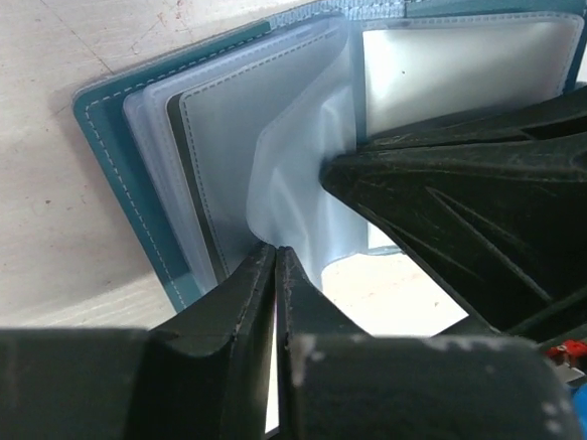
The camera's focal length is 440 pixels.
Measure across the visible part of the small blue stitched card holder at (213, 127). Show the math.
Actual size ~ 16.1 cm
Edges: (125, 212), (585, 43)
Apparent size = sqrt((585 - 125)**2 + (212 - 43)**2) = 490 px
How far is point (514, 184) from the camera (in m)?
0.117
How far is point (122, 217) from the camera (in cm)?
13.3
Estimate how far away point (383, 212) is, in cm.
14.3
